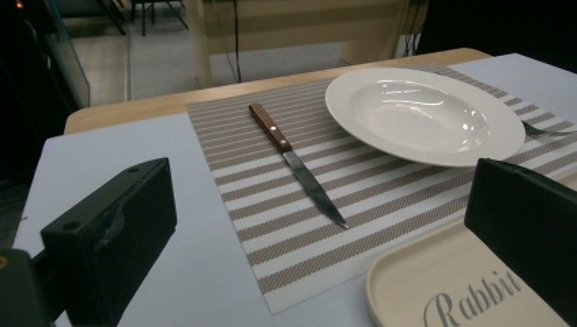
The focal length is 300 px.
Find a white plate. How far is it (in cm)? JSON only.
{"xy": [421, 115], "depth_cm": 38.0}
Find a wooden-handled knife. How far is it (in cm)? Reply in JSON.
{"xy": [295, 162], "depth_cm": 30.0}
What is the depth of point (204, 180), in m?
0.28
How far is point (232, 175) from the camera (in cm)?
28.9
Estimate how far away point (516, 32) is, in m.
1.10
